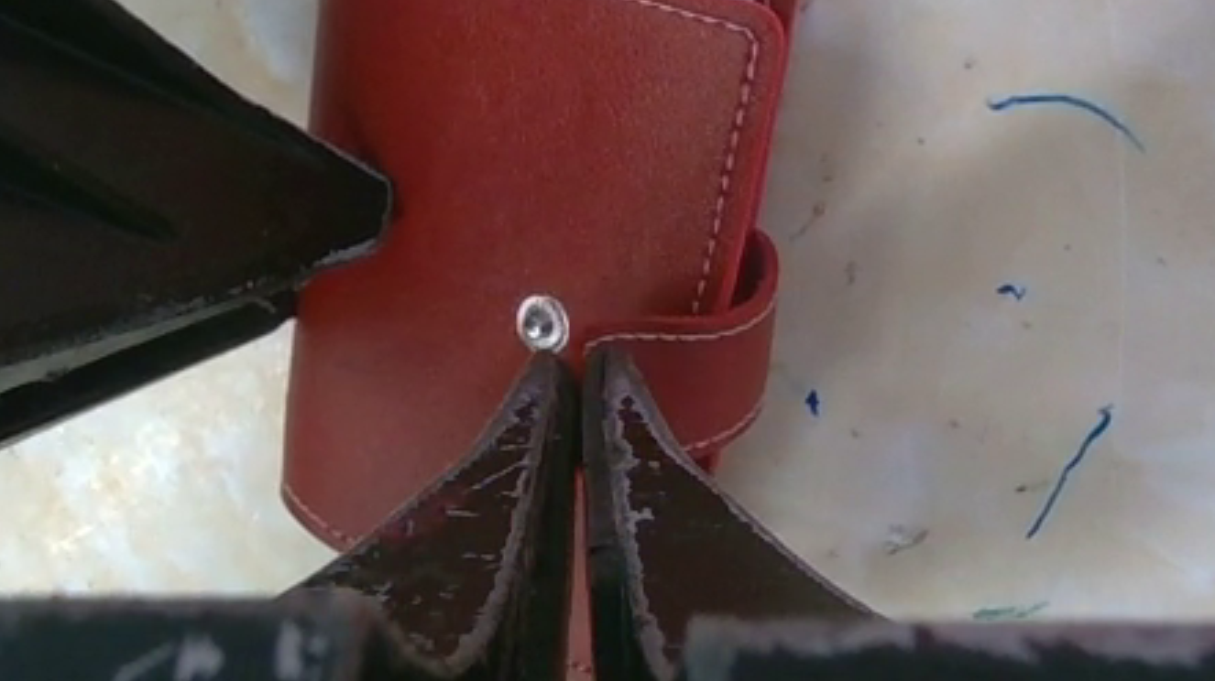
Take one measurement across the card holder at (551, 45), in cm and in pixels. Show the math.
Actual size ≈ 5.6 cm
Opposite edges: (391, 220), (772, 250)
Apparent size = √((772 - 391)² + (250 - 220)²) = 382 px
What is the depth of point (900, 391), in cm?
18.3
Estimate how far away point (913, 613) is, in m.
0.191
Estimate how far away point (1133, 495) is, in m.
0.174
